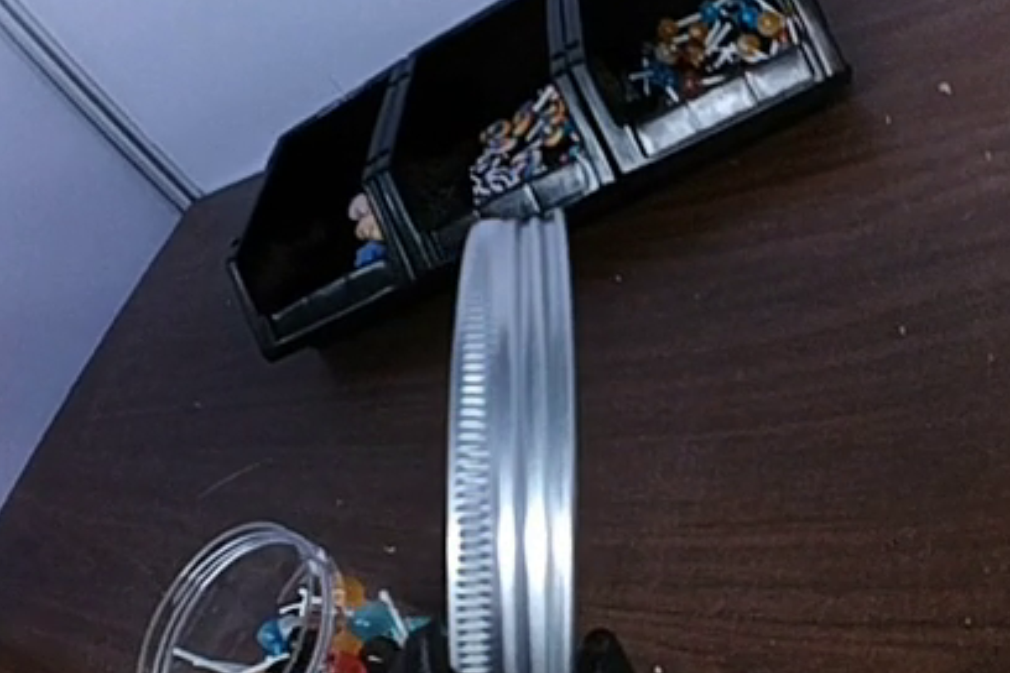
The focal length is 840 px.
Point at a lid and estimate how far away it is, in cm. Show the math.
Position in the image: (516, 407)
Opposite edges: (449, 506), (573, 507)
Size in pixels = √((573 − 449)² + (507 − 506)²) = 124 px
True size ≈ 1.2 cm
Distance from the camera = focal length × true size ÷ size in pixels = 840 × 1.2 ÷ 124 = 8.1 cm
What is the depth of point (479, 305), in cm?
9.3
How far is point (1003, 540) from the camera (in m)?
0.208
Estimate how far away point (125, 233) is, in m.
0.897
